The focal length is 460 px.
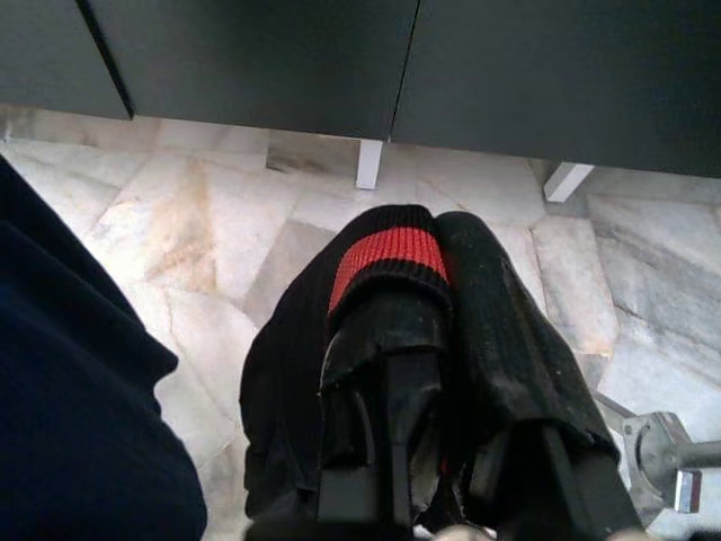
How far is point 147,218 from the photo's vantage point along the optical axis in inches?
32.53

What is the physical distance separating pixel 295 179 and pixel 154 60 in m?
0.359

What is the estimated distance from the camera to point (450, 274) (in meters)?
0.069

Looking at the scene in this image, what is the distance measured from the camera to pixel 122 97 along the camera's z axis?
62.5cm

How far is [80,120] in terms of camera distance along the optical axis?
91.1cm

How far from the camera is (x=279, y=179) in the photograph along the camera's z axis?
0.887 metres

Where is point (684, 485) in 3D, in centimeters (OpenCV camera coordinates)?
(25.0, 17.1, 35.3)

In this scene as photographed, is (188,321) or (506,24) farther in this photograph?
(188,321)

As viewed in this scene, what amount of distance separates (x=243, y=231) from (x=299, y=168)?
0.575 ft

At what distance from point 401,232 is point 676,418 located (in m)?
0.438

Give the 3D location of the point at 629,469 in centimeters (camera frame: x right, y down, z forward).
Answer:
(24.3, 18.6, 41.2)

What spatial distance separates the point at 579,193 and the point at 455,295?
100.7cm

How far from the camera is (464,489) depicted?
0.066 m

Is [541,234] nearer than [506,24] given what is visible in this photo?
No

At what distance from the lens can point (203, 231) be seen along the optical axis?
82.4 centimetres

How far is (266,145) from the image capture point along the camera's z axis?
36.22 inches

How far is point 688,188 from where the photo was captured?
3.267 feet

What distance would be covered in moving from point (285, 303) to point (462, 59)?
50.0cm

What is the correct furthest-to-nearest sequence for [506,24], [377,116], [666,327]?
[666,327]
[377,116]
[506,24]

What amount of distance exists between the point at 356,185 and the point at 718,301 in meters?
0.726

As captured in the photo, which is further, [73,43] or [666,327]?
[666,327]

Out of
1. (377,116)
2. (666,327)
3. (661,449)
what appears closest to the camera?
(661,449)

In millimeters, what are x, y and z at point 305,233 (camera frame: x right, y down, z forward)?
(-101, -56, 837)
